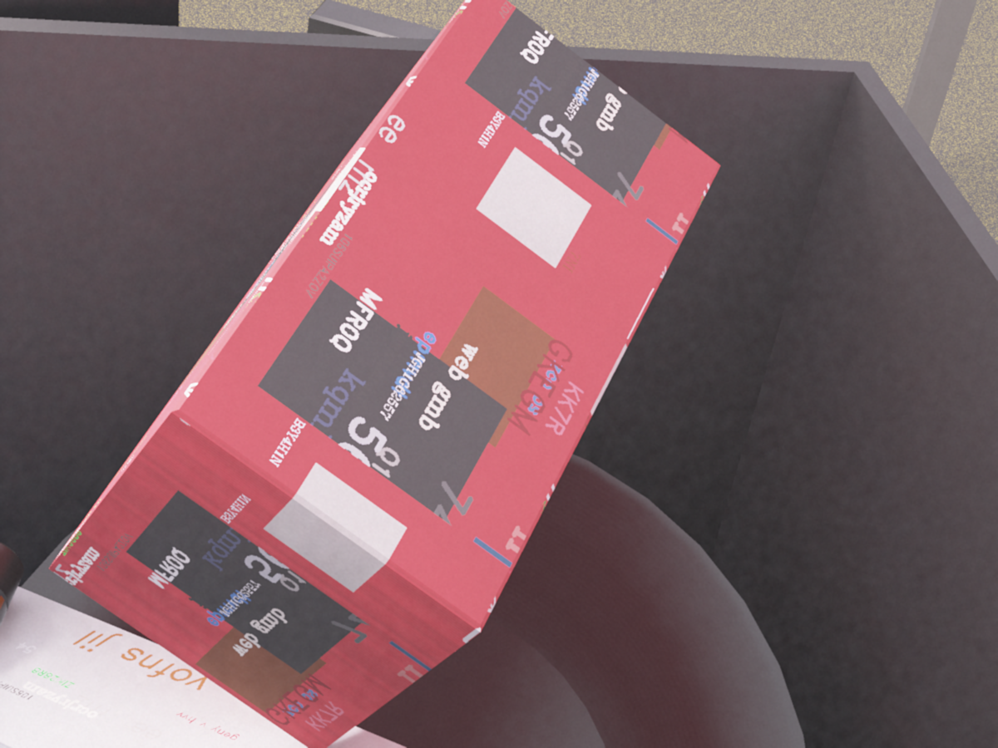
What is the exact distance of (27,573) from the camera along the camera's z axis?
1.844 feet

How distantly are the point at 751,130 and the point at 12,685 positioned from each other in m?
0.240

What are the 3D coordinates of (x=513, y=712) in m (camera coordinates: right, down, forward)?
(0.004, 0.084, 0.478)

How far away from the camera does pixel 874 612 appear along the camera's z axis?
0.496 metres

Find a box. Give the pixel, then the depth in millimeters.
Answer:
(398, 383), 348 millimeters

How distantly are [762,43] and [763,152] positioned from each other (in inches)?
108.79

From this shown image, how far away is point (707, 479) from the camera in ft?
1.940

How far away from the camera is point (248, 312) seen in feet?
1.113

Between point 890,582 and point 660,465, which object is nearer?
point 890,582

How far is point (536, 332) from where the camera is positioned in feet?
1.211

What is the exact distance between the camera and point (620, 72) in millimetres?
497

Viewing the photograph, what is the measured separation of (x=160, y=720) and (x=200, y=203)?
0.500 ft

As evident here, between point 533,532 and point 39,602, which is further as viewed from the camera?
point 533,532

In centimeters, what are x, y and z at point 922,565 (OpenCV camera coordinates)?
(10.3, 4.7, 47.0)

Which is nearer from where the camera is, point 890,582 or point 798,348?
point 890,582

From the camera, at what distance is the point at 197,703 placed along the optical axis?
0.403m

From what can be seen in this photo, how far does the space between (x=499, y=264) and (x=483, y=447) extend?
4.1 cm

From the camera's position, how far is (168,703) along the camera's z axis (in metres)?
0.403
